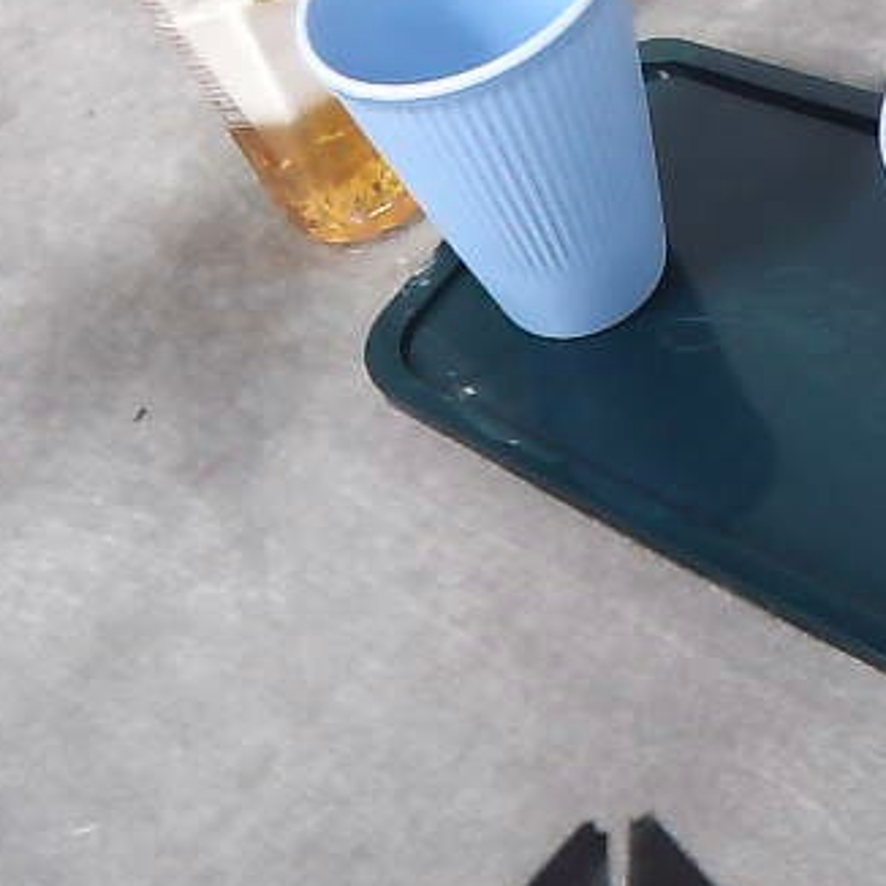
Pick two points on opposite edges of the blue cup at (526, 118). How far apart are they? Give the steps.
Physical size ≈ 7.1 cm
Opposite edges: (374, 143), (645, 100)
Size in the image = sqrt((645 - 374)^2 + (143 - 100)^2) = 274 px
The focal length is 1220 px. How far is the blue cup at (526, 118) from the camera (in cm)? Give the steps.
Depth = focal length * physical size / size in the image = 1220 * 7.1 / 274 = 31.6 cm
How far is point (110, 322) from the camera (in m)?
0.452
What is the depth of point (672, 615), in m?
0.324
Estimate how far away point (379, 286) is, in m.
0.420
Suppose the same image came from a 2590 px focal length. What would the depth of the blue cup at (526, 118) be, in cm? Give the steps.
Depth = focal length * physical size / size in the image = 2590 * 7.1 / 274 = 67.1 cm
